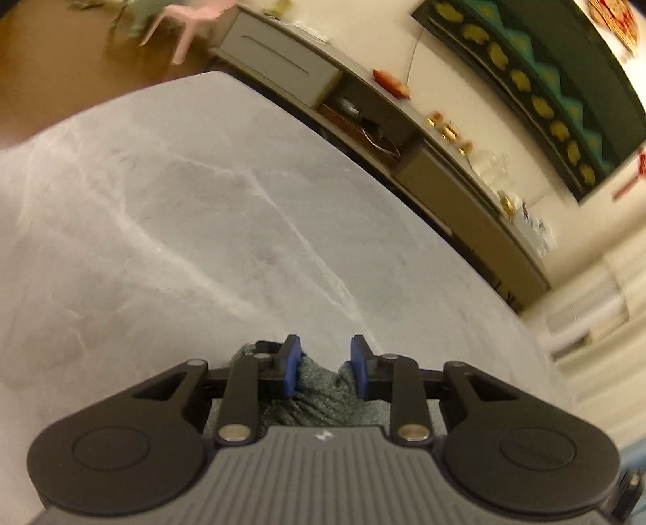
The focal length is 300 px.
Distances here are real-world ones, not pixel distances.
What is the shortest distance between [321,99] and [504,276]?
4.445ft

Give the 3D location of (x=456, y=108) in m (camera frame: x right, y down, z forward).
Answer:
(0.714, -0.909, 1.352)

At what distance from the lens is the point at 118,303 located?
17.2cm

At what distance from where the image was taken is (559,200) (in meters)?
1.434

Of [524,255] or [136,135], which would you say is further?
[524,255]

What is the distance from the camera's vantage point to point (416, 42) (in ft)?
3.864

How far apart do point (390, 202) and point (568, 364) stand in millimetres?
2060

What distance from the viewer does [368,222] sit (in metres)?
0.425

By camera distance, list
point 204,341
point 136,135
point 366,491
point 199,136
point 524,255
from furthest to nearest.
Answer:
point 524,255, point 199,136, point 136,135, point 204,341, point 366,491

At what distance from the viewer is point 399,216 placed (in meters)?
0.505

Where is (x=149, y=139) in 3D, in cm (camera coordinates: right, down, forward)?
(-19.1, -14.7, 26.2)

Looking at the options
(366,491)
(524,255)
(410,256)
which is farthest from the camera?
(524,255)

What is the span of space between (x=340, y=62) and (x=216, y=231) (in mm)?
1325

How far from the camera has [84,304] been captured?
154 mm

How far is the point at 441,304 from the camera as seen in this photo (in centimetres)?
42.9

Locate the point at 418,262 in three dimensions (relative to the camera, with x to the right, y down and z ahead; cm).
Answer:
(14.3, -1.9, 45.2)

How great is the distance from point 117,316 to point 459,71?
174.1 cm

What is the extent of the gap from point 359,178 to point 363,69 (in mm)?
1281

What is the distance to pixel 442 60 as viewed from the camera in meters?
1.202

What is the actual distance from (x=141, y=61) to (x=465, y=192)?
1867 mm

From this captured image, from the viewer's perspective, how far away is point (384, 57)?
128.8 centimetres

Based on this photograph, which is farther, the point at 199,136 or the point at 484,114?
the point at 484,114

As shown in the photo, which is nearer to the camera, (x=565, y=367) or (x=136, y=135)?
(x=136, y=135)
